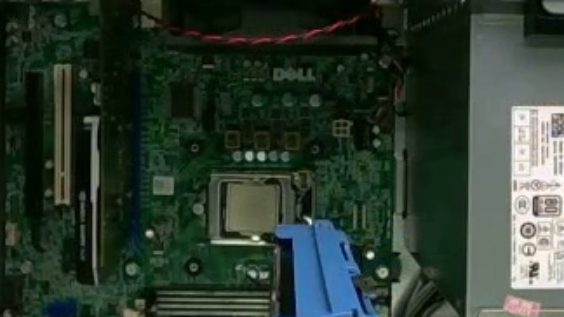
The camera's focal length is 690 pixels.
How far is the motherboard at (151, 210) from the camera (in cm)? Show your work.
Real span: about 24.2 cm
Edges: (6, 208), (392, 215)
Span in pixels = sqrt((392 - 6)^2 + (215 - 208)^2) = 386 px
Depth = focal length * real span / span in pixels = 690 * 24.2 / 386 = 43.3 cm
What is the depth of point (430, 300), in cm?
42.4
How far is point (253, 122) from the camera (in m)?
0.430
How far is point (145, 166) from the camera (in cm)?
43.0
